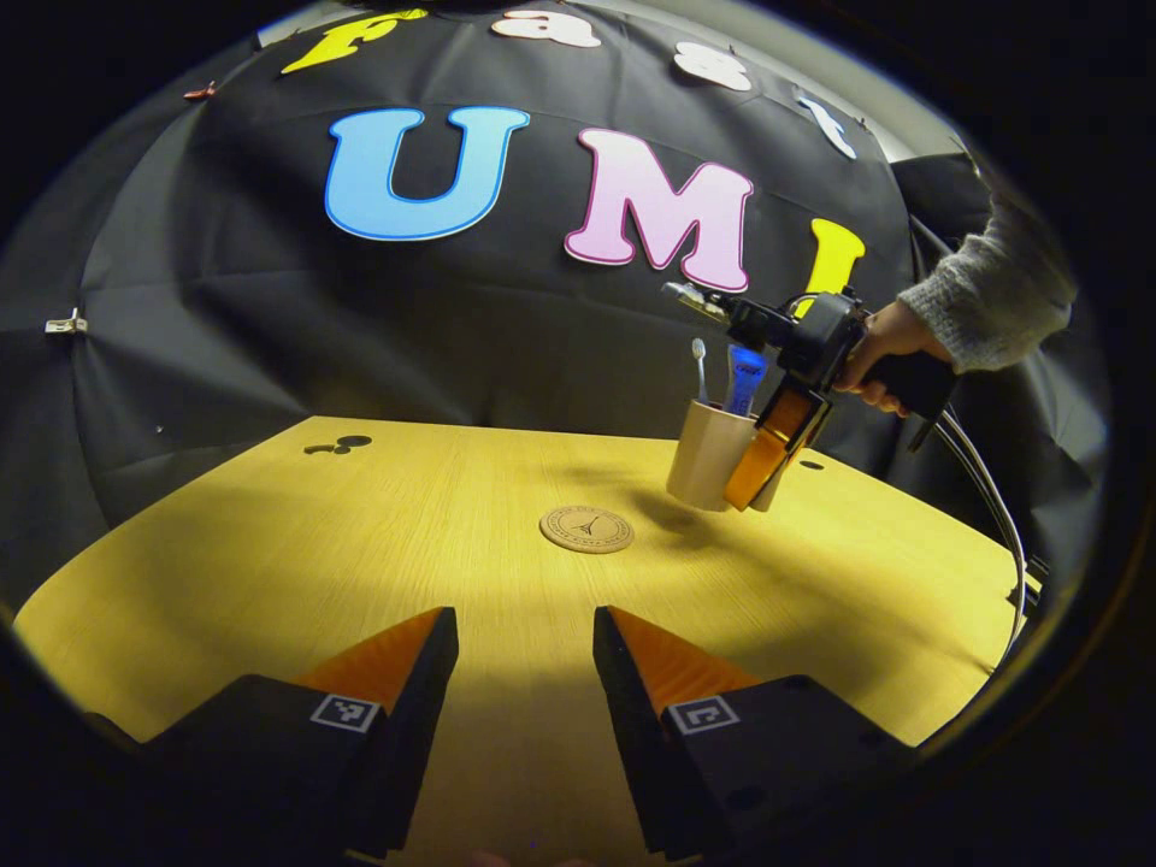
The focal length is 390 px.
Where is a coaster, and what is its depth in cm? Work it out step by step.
Location: (591, 531)
Edge pixels: (541, 520), (631, 538)
Apparent span = √((631 - 541)² + (538 - 520)²) = 92 px
Physical span ≈ 9.2 cm
Depth = focal length × physical span / apparent span = 390 × 9.2 / 92 = 39.0 cm
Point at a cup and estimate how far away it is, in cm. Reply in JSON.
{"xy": [719, 431], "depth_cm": 34.0}
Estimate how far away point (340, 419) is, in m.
0.655
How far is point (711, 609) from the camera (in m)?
0.255
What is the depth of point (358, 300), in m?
0.534
